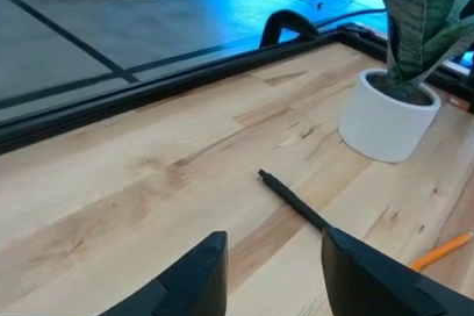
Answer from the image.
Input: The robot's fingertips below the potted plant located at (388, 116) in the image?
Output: Yes.
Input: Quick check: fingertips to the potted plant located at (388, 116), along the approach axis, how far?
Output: About 314 mm.
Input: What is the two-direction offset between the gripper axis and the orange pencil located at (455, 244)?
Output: 194 mm right, 122 mm down.
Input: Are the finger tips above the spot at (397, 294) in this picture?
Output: Yes.
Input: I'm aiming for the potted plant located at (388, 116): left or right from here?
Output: Right.
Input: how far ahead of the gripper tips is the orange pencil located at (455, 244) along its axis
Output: About 216 mm.
